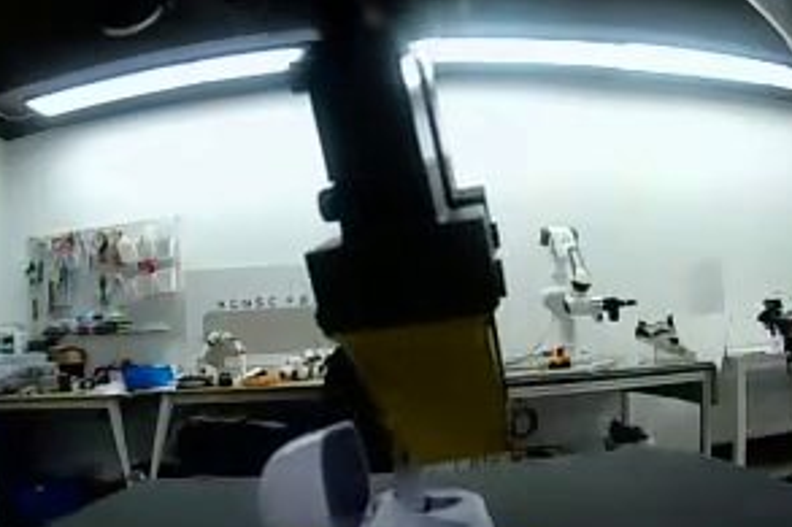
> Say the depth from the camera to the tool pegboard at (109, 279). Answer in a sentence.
The tool pegboard at (109, 279) appears at a camera distance of 2992 millimetres.
